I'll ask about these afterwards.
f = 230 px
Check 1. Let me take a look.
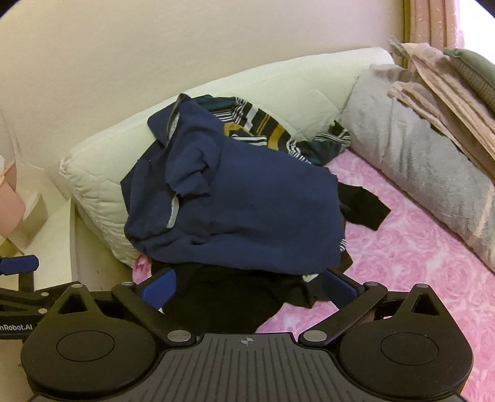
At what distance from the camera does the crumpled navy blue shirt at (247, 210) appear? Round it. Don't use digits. Forty-two centimetres.
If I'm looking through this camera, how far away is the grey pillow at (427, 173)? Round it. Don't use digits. Forty-five centimetres.
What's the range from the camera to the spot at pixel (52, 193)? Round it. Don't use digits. Fifty-three centimetres.
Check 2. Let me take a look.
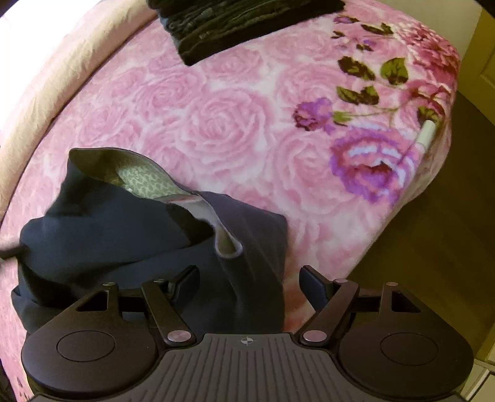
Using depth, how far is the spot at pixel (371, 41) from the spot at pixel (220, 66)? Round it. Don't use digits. Twenty-five centimetres.
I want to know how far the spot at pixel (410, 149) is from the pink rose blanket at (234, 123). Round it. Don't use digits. Twenty-one centimetres.
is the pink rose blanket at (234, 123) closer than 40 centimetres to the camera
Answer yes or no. Yes.
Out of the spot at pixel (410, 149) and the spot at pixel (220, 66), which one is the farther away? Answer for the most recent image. The spot at pixel (220, 66).
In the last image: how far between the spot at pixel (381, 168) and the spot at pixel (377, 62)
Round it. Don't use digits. Seventeen centimetres.
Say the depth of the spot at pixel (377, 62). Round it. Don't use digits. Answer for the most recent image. Twenty-three centimetres.
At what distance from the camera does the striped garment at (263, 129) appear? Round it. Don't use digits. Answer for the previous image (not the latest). Fifty-seven centimetres.
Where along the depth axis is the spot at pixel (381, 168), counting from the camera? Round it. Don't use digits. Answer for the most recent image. Twenty centimetres.
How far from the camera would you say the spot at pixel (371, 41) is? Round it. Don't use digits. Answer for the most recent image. Twenty-four centimetres.
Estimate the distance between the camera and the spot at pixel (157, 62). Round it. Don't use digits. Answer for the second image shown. Thirty-seven centimetres.
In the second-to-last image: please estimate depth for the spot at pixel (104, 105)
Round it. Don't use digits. Forty-eight centimetres.
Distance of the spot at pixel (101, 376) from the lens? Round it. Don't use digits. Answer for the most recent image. Four centimetres.
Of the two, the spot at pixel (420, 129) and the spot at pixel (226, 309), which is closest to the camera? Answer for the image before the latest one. The spot at pixel (226, 309).
